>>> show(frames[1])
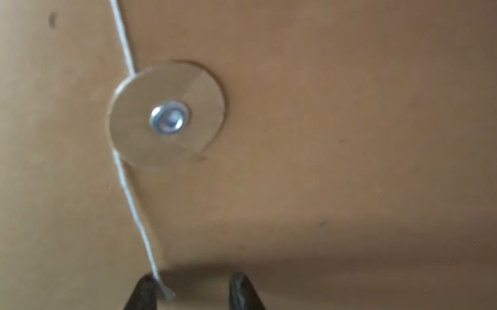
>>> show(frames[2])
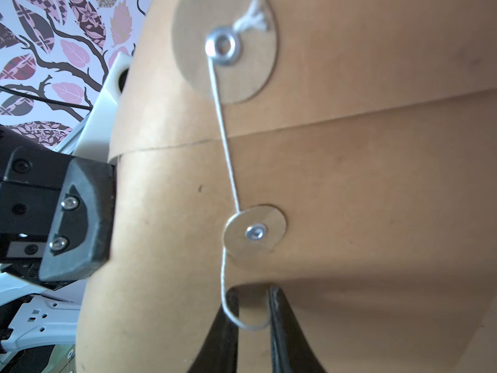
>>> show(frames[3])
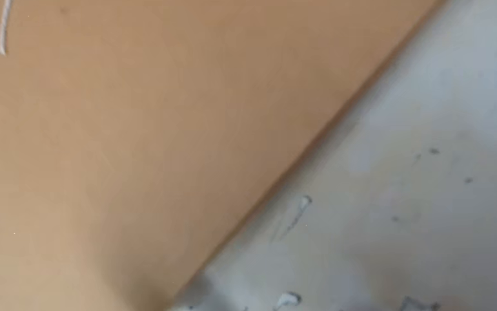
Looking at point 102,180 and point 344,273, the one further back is point 102,180.
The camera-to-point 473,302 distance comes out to 10.4 centimetres.
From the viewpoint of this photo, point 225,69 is 12.3 centimetres away.
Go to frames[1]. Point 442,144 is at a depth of 9.0 centimetres.
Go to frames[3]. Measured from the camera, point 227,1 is 12.4 centimetres away.
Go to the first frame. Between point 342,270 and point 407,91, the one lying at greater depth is point 342,270.
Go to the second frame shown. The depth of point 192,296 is 9.2 centimetres.
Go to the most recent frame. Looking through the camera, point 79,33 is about 13.8 centimetres away.
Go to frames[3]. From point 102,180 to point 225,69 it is 5.1 centimetres.
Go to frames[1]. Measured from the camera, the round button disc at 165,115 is 6.8 centimetres away.
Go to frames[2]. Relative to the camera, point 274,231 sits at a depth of 7.8 centimetres.
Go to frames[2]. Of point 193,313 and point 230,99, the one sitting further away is point 193,313.
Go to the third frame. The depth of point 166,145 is 12.7 centimetres.
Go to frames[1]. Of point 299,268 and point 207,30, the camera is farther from point 299,268.
